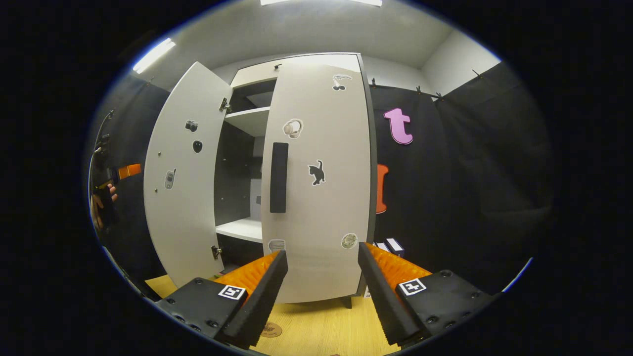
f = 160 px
Operator: what is distance of the spot at pixel column 334, row 282 to the camera
In cm, please.
Robot: Approximately 35.8cm.
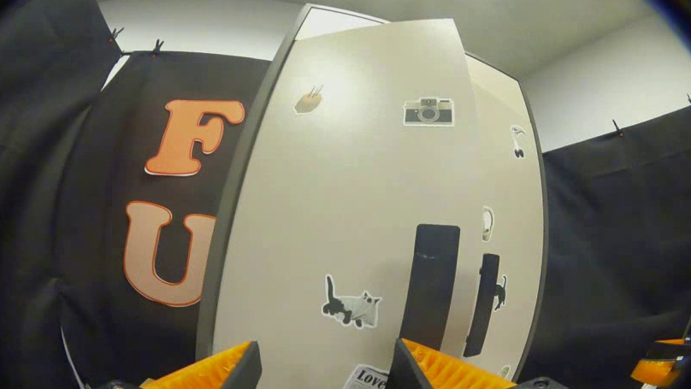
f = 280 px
Operator: what is distance of the spot at pixel column 121, row 339 to the camera
In cm, please.
Robot: Approximately 47.4cm.
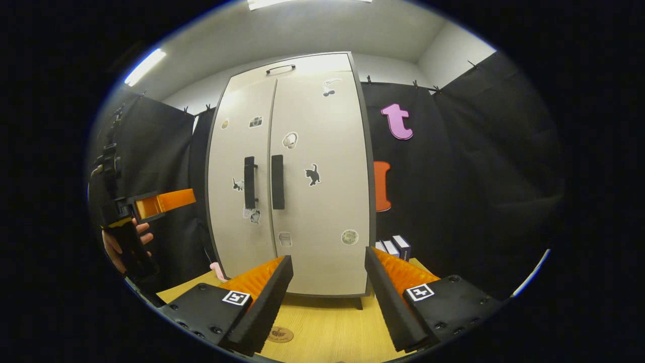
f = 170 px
Operator: what is distance of the spot at pixel column 335, row 254 to the camera
In cm, please.
Robot: Approximately 39.1cm.
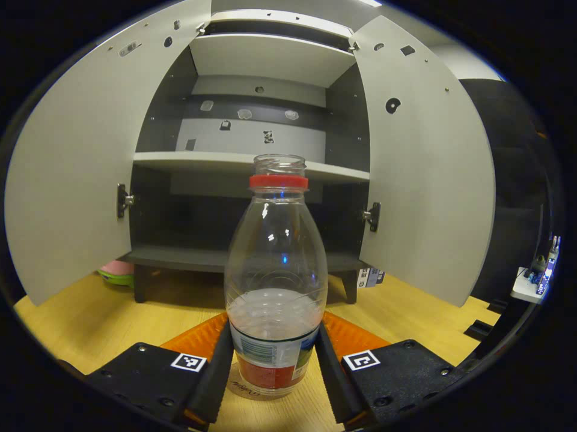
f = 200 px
Operator: what is distance of the spot at pixel column 216, row 226 to the camera
In cm, please.
Robot: Approximately 53.7cm.
